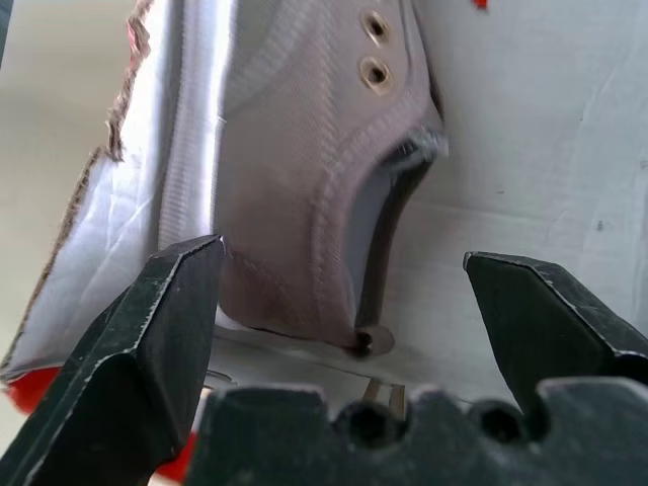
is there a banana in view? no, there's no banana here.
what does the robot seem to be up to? picking up or placing a shoe
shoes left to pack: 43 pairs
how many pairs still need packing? 43 pairs
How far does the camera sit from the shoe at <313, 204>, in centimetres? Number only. 9.9
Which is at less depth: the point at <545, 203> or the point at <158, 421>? point at <158, 421>
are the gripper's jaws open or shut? the jaws are open.
